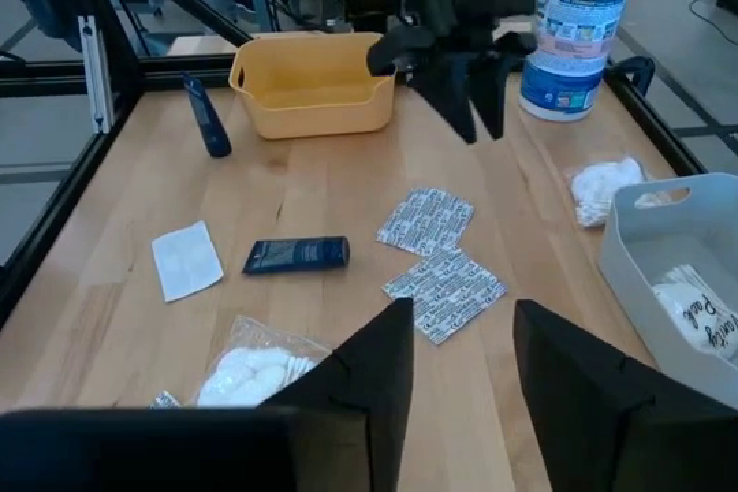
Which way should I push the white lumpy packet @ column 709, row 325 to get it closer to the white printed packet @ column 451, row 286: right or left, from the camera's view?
left

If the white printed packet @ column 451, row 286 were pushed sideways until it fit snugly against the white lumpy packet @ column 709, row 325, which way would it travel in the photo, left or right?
right

